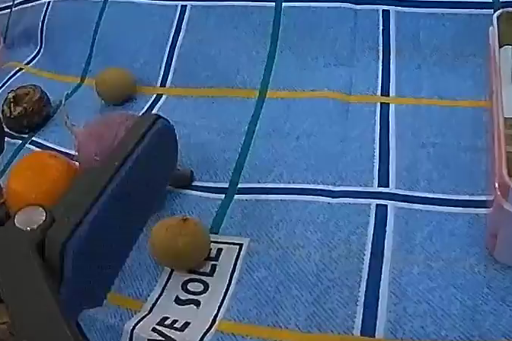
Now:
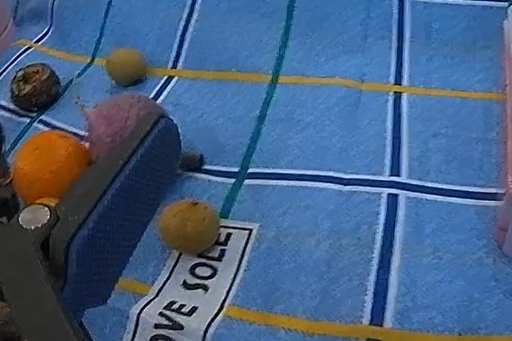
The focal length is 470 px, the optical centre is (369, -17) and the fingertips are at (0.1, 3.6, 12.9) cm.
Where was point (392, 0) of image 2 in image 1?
[377, 11]
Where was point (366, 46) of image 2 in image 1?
[353, 58]
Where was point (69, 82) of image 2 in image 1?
[60, 103]
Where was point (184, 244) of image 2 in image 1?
[176, 260]
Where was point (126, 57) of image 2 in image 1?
[116, 76]
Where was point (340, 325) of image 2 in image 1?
[332, 336]
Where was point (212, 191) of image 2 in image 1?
[203, 207]
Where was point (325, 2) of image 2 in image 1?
[312, 16]
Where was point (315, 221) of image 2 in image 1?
[305, 233]
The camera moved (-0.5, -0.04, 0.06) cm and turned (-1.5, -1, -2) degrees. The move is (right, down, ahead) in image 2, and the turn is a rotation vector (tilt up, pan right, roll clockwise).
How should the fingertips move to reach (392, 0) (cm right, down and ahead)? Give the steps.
In image 1: (377, 11)
Lens distortion: small
Without the rotation = (377, 11) rotated by (1.5, 1, 2) degrees = (384, -1)
Parallax in x = 384 − 392 = -8 px, too small to triangulate
Estimated depth ≈ 32.6 cm
Right of the camera = (x − centre x) × depth ÷ focal length = (392 − 369) × 32.6 ÷ 470 = 1.6 cm
Down from the camera = (y − centre y) × depth ÷ focal length = (0 − (-17)) × 32.6 ÷ 470 = 1.2 cm
Offset = (right, down, depth) − fingertips = (1.6, 1.2, 32.6) − (0.1, 3.6, 12.9) = (1.5, -2.4, 19.7) cm
Between the fingers? no
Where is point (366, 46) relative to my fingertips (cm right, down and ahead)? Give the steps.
In image 1: (353, 58)
Lens distortion: small
Without the rotation = (353, 58) rotated by (1.5, 1, 2) degrees = (359, 45)
Parallax in x = 359 − 366 = -7 px, too small to triangulate
Estimated depth ≈ 31.1 cm
Right of the camera = (x − centre x) × depth ÷ focal length = (366 − 369) × 31.1 ÷ 470 = -0.2 cm
Down from the camera = (y − centre y) × depth ÷ focal length = (46 − (-17)) × 31.1 ÷ 470 = 4.2 cm
Offset = (right, down, depth) − fingertips = (-0.2, 4.2, 31.1) − (0.1, 3.6, 12.9) = (-0.3, 0.6, 18.2) cm
Between the fingers? no
